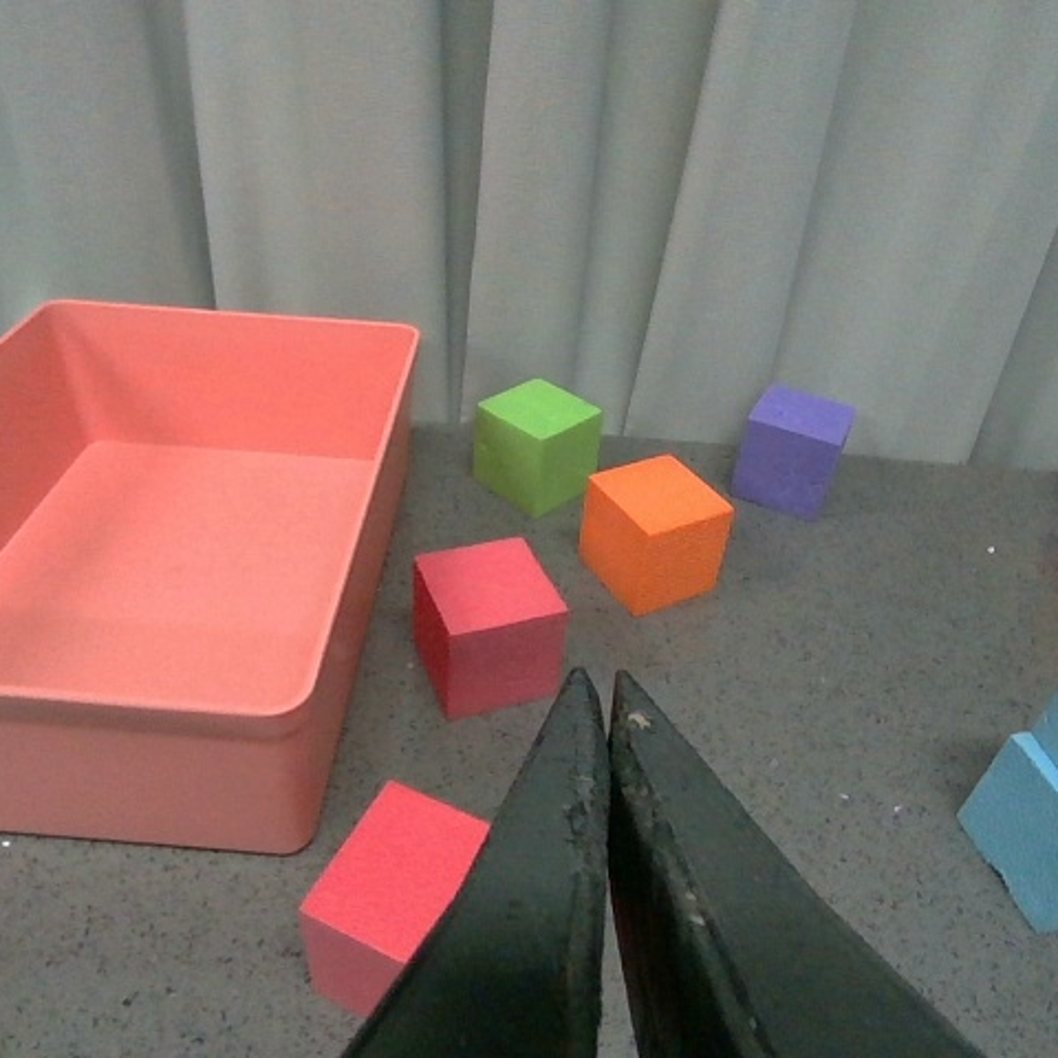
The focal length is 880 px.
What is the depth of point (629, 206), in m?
0.609
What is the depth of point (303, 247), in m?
0.623
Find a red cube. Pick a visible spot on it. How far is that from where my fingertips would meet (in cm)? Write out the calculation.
Where the fingertips would meet: pixel (582, 727), depth ≈ 10.2 cm
Red cube: pixel (391, 889), depth ≈ 30.0 cm
Ahead = object depth − fingertip depth = 30.0 − 10.2 = 19.8 cm
Right of the fingertips ≈ -4.8 cm
Down from the fingertips ≈ 9.7 cm
Total distance = √(ahead² + right² + down²) = √(19.8² + (-4.8)² + 9.7²) = 22.6 cm
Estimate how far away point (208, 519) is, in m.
0.564
